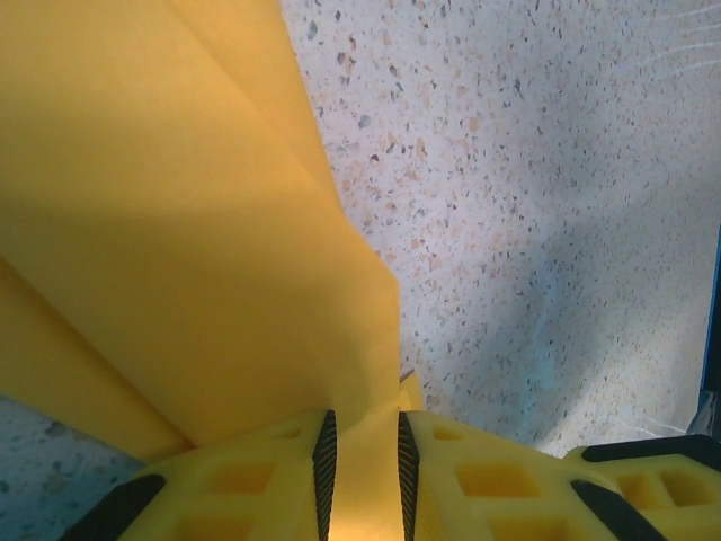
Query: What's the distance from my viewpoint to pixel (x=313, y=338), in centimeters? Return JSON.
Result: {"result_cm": 8.8}
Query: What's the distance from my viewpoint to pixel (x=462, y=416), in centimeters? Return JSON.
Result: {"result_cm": 13.8}
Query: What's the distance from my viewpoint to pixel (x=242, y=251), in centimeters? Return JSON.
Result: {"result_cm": 7.4}
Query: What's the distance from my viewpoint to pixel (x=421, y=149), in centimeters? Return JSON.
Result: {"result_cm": 10.9}
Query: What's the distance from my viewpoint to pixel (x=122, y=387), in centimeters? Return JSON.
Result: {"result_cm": 6.5}
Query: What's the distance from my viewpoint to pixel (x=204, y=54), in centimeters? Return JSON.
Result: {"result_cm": 6.5}
